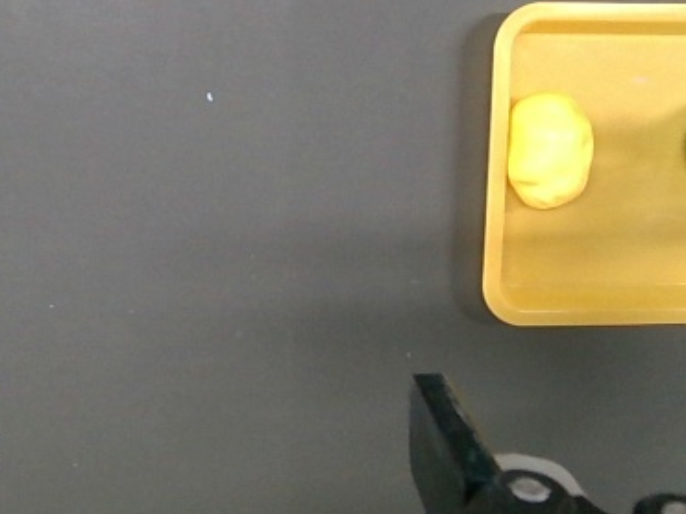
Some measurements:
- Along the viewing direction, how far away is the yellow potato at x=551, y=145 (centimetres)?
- In this image, the depth of the yellow potato at x=551, y=145 is roughly 54.5 cm.
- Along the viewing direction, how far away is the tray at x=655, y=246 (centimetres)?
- In this image, the depth of the tray at x=655, y=246 is roughly 60.6 cm.
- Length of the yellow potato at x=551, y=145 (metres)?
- The estimated length of the yellow potato at x=551, y=145 is 0.090 m.
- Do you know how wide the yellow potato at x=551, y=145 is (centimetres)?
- For the yellow potato at x=551, y=145, the width is 6.2 cm.
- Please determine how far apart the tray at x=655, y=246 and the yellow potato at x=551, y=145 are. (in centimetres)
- The Euclidean distance from the tray at x=655, y=246 to the yellow potato at x=551, y=145 measures 15.6 cm.
